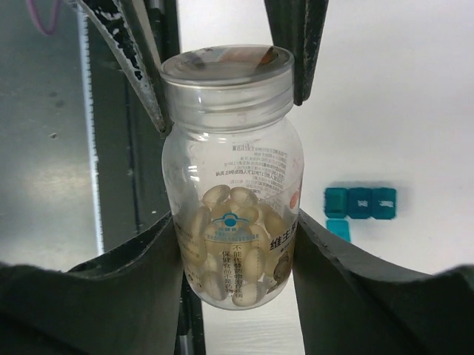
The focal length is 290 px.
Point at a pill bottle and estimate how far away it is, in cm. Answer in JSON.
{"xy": [232, 157], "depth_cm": 8.9}
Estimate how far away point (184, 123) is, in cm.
8.5
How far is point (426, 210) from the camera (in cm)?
37.2
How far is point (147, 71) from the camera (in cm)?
8.0
